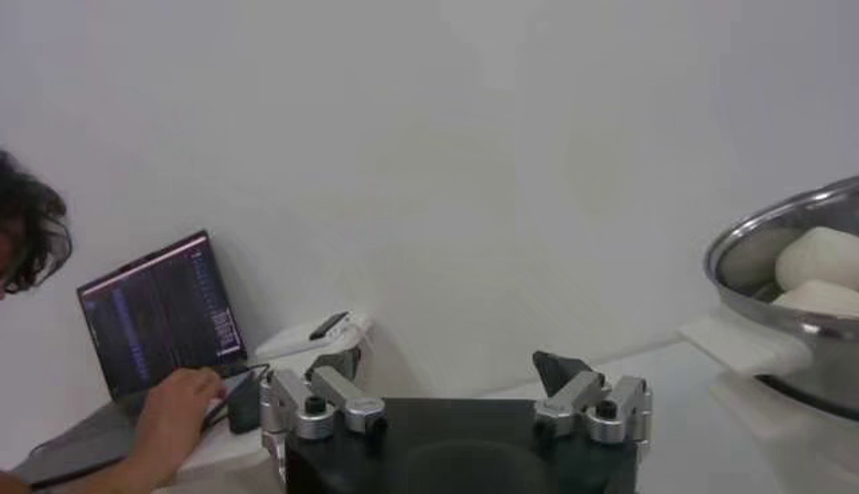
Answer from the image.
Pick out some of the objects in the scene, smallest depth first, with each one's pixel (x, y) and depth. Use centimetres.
white radish: [814, 295], 32.5 cm
white radish: [827, 254], 38.4 cm
silver metal pot: [741, 262], 42.2 cm
white electronic device: [353, 326], 72.2 cm
laptop: [165, 310], 83.5 cm

